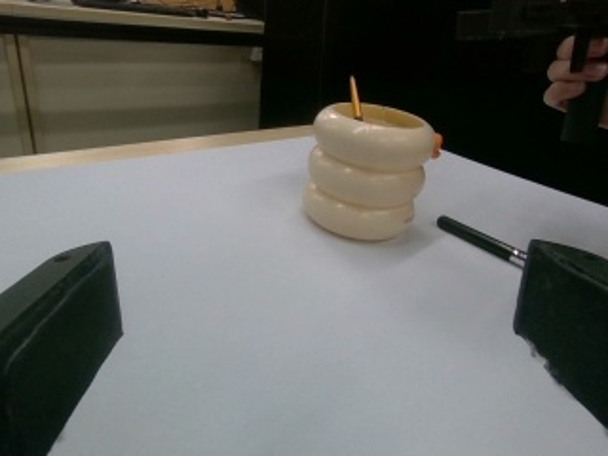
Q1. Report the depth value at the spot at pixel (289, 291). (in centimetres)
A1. About 28.4 centimetres.

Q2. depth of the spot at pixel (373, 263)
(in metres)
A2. 0.334 metres, roughly.

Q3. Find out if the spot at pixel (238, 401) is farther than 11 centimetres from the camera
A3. Yes

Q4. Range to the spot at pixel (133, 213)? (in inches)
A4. It's 13.4 inches away.

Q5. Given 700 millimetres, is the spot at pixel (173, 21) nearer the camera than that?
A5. No

